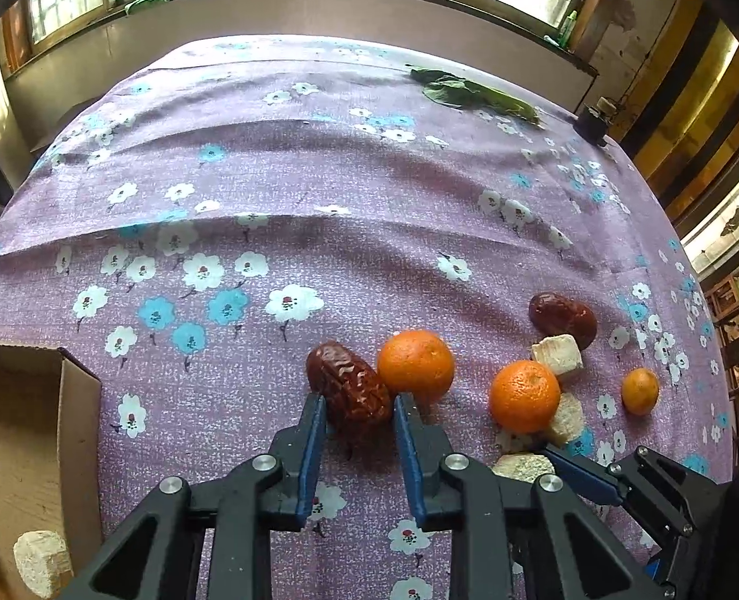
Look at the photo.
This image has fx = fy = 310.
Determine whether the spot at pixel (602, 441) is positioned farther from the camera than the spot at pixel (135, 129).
no
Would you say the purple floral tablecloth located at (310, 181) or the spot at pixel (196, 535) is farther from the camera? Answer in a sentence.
The purple floral tablecloth located at (310, 181) is deeper.
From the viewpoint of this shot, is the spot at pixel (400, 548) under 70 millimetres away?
no
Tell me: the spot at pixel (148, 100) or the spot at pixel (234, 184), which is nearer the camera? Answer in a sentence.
The spot at pixel (234, 184) is the nearer one.
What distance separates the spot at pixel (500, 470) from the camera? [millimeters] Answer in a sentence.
It's 116 millimetres away.
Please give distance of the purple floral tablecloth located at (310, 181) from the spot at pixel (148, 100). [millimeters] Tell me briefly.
About 265 millimetres apart.
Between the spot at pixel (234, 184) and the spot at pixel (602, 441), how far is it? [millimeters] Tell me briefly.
Just about 302 millimetres.
